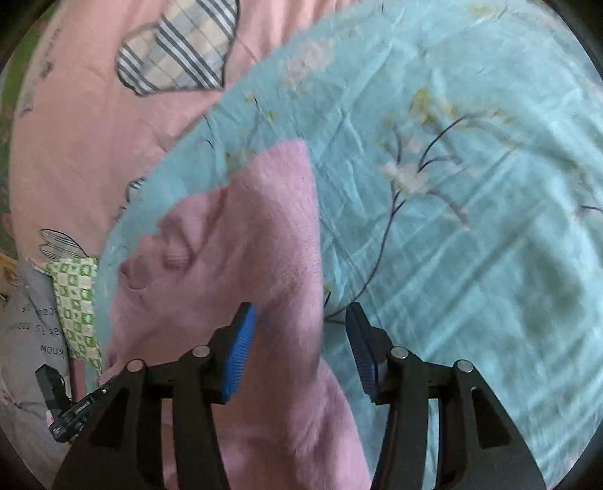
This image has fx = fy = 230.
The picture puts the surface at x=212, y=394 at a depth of 6.3 cm.
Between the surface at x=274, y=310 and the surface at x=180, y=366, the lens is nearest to the surface at x=180, y=366.
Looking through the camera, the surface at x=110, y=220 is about 37.1 cm away.
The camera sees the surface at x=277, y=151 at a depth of 15.1 cm.
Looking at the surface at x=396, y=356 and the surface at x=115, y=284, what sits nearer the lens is the surface at x=396, y=356.
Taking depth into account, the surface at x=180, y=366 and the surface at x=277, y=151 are 14.0 cm apart.
